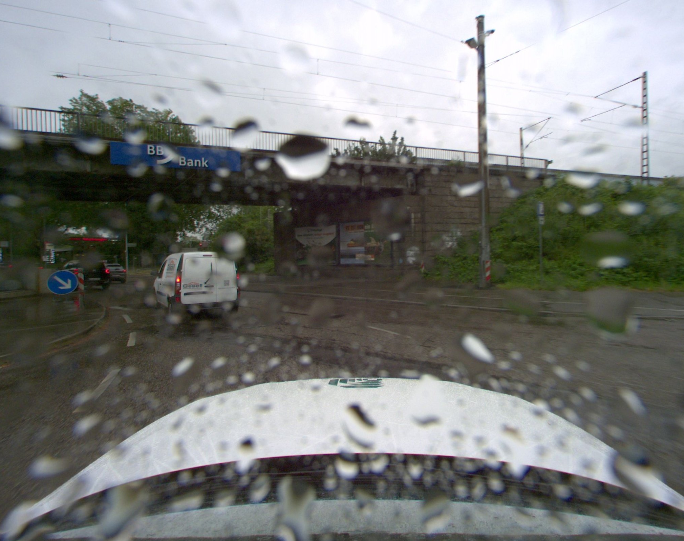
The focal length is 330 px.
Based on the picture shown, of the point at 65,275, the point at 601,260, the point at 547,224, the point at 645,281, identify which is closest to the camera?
the point at 65,275

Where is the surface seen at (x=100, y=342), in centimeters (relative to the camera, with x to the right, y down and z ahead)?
(-621, 180, 874)

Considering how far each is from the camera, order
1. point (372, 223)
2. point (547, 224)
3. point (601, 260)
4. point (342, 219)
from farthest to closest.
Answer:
point (342, 219) → point (372, 223) → point (547, 224) → point (601, 260)

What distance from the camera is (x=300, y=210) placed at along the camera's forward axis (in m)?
22.7

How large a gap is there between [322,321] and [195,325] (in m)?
3.08

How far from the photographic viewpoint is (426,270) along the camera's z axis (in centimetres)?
1779

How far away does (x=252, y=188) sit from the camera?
17825mm

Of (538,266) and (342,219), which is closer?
(538,266)

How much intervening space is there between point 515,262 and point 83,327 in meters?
16.6

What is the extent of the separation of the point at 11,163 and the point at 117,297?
9806 millimetres

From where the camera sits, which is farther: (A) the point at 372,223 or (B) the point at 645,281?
(A) the point at 372,223

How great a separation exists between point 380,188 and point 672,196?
767 inches

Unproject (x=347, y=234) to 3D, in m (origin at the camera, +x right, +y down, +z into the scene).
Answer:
(0.36, -2.22, 20.34)

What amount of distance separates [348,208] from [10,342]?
15794 millimetres

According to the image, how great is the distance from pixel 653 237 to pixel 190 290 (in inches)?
729

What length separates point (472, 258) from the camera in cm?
1722

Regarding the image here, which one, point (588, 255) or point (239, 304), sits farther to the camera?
point (588, 255)

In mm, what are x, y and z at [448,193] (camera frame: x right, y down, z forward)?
(6117, -4381, 18414)

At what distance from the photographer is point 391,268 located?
61.6 feet

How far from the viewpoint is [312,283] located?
58.7ft

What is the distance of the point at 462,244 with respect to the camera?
18.6 metres

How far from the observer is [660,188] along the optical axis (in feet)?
68.5

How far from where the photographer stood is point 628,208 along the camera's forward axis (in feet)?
51.0
